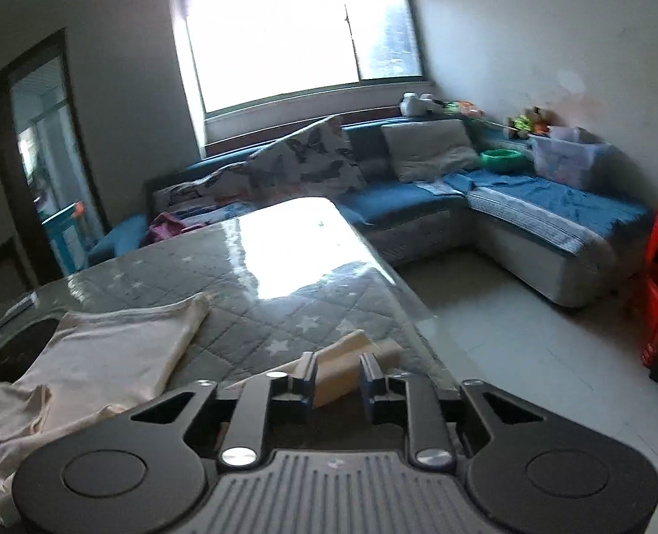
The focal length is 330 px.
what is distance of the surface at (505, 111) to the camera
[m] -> 1.915
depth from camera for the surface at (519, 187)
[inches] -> 56.4
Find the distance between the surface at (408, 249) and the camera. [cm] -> 158.4
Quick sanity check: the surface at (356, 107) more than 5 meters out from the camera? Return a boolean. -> false
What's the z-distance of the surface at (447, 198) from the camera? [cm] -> 155.1
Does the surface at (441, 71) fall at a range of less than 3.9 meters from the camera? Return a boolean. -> true
